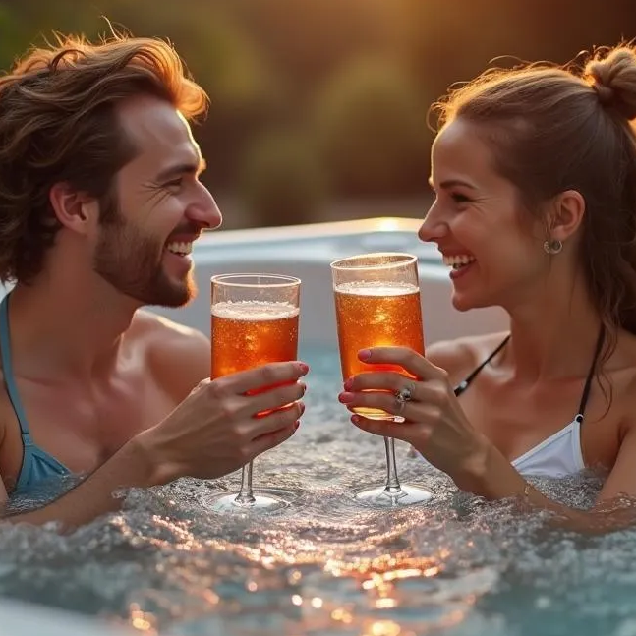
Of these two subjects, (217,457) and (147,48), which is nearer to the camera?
(217,457)

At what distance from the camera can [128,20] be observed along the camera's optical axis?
1707 centimetres

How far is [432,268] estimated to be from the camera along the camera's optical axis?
408 centimetres

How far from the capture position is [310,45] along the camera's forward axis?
2029 cm

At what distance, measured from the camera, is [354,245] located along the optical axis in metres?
4.56

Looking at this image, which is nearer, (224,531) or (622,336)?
(224,531)

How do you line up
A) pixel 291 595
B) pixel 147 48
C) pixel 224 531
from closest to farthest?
1. pixel 291 595
2. pixel 224 531
3. pixel 147 48

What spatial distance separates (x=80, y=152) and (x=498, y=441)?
107 cm

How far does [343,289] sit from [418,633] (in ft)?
2.35

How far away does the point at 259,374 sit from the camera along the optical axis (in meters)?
2.28

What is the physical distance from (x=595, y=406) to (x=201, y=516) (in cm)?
85

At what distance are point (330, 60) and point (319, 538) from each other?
60.3 feet

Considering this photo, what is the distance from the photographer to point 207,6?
19767 mm

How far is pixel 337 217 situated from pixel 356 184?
1.54 meters

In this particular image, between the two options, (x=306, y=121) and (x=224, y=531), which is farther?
(x=306, y=121)

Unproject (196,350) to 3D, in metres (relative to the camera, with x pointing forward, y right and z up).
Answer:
(3.26, -0.29, -0.08)

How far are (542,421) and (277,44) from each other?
17929 millimetres

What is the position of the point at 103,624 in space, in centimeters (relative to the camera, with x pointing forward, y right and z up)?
(151, -23, -33)

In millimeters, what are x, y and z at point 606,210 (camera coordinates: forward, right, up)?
(2827, 594, 221)

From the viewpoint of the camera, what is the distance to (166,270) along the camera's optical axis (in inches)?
111

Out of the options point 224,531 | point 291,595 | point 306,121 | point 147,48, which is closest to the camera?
point 291,595

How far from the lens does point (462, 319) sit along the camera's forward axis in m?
3.90

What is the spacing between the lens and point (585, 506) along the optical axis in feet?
8.71
